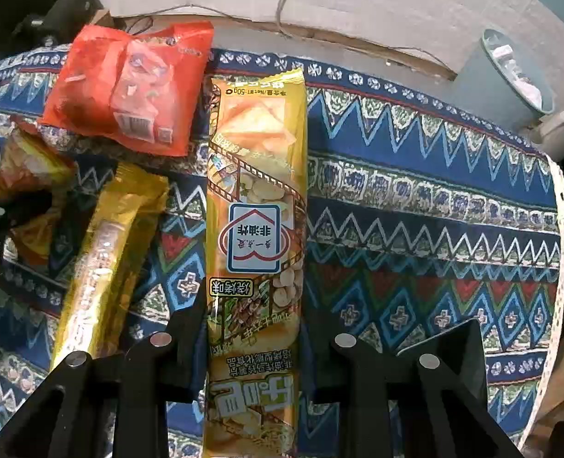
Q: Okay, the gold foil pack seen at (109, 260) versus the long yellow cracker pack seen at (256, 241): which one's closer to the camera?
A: The long yellow cracker pack.
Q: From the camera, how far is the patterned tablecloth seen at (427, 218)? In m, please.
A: 0.184 m.
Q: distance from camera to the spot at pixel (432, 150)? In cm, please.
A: 18.5 cm.
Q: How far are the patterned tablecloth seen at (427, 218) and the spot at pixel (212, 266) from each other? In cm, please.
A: 15.9 cm.
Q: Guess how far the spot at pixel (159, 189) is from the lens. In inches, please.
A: 6.6 in.
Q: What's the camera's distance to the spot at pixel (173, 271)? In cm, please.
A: 17.3 cm.
